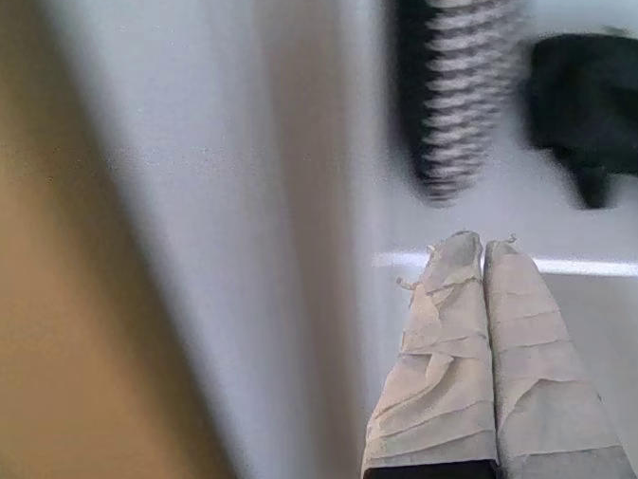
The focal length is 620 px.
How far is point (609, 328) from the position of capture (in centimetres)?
103.3

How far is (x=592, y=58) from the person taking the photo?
23.53 inches

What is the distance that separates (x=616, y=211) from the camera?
24.58 inches

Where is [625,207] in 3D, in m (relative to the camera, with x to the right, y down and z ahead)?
(0.330, -0.036, 0.628)

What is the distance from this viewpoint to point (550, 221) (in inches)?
24.53

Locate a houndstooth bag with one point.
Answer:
(460, 84)

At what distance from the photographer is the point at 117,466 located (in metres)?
0.47

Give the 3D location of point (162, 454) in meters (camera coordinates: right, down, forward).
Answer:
(-0.114, 0.160, 0.467)

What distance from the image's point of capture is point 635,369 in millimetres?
963

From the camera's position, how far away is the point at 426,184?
0.66 metres

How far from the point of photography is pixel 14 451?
0.47 meters
